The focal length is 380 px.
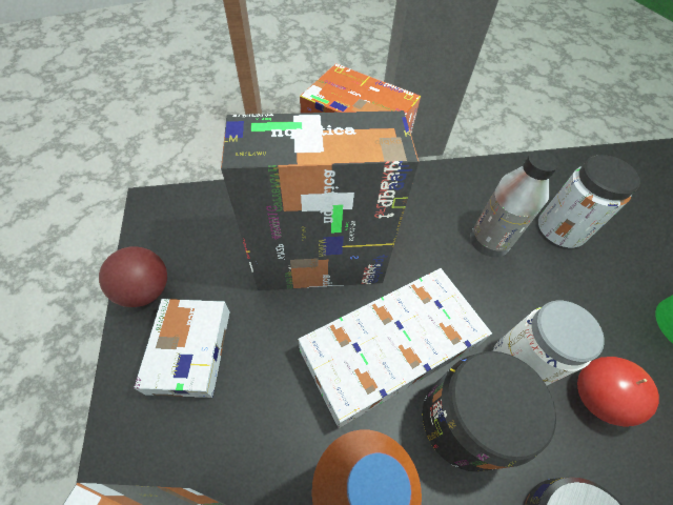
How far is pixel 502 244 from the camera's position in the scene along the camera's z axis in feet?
1.518

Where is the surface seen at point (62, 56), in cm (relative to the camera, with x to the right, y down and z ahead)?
(-136.5, -97.8, 187.3)

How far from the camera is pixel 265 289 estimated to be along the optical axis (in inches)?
17.64

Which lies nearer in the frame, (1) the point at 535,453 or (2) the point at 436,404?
(1) the point at 535,453

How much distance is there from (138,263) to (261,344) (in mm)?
154

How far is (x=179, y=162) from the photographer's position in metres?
1.508

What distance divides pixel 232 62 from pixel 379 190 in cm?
190.7

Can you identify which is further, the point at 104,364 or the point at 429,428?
the point at 104,364

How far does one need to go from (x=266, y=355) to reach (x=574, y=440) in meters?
0.323

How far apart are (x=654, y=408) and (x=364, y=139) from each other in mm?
359

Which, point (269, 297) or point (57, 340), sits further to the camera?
point (57, 340)

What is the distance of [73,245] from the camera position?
1279 millimetres

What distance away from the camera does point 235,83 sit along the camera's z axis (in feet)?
5.919

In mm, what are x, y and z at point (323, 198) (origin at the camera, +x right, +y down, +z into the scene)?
(-11, -46, 319)

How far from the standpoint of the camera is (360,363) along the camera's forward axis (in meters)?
0.368

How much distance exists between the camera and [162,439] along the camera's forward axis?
1.181 feet

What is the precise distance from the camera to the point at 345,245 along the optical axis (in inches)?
15.07
